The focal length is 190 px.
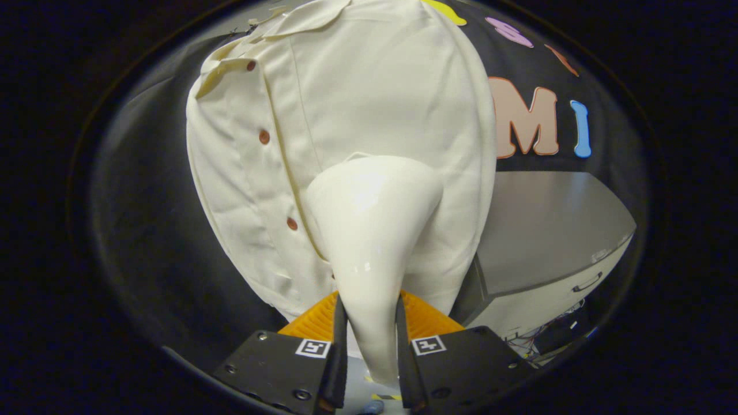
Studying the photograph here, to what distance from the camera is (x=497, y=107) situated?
1.079 feet

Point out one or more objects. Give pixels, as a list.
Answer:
- shirt (346, 115)
- steamer (369, 230)

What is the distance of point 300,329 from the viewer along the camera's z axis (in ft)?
0.25

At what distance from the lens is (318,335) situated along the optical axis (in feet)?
0.24
